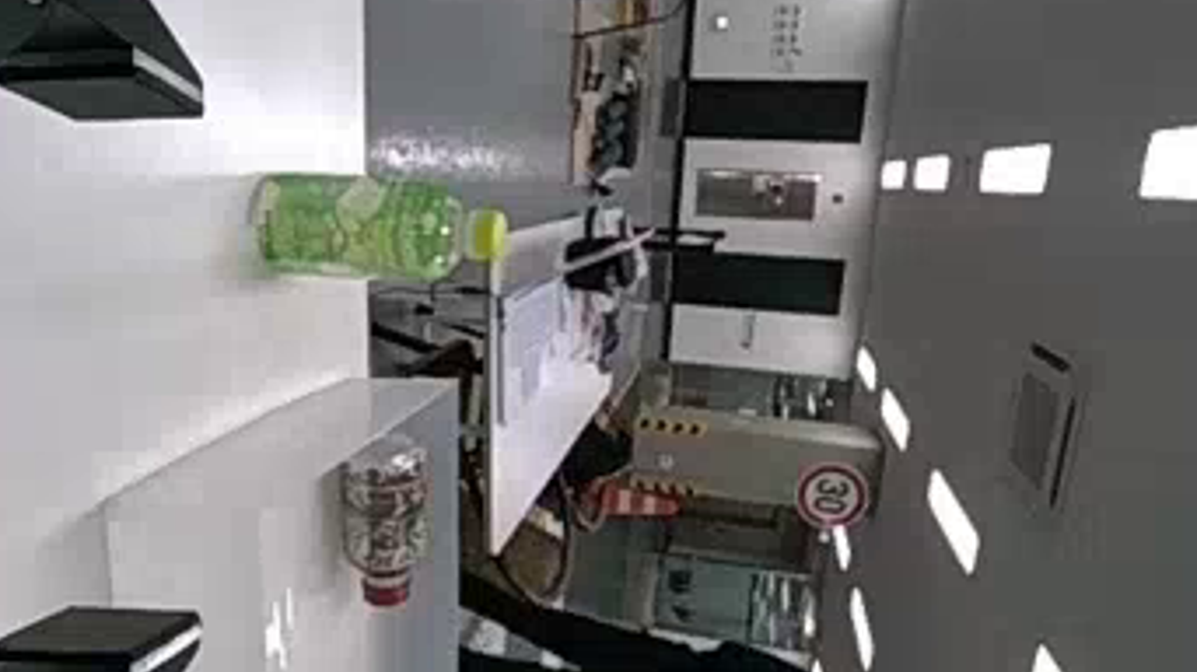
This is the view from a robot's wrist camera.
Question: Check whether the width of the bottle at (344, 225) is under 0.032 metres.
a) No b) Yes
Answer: a)

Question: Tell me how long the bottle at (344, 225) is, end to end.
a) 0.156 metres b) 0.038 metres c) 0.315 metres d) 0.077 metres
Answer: a)

